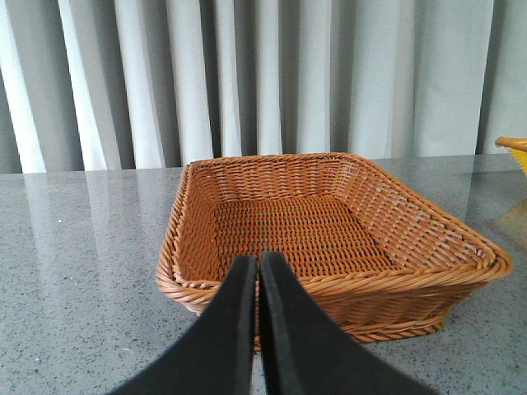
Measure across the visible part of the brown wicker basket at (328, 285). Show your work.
Real size ≈ 25.8 cm
Edge pixels: (170, 216), (507, 273)
Size in pixels = √((507 - 170)² + (273 - 216)²) = 342 px
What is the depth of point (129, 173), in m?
0.728
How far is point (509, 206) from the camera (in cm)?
54.4
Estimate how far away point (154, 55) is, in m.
0.713
